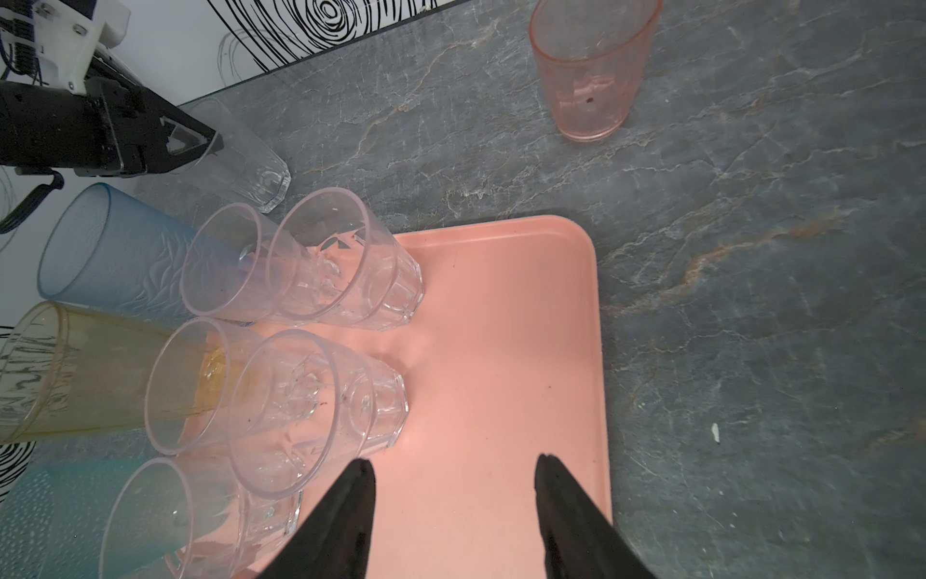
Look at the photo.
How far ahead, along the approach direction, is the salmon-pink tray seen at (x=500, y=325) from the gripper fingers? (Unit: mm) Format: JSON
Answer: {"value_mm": 140}
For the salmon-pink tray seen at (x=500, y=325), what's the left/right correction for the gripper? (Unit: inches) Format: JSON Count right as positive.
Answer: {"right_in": 1.5}
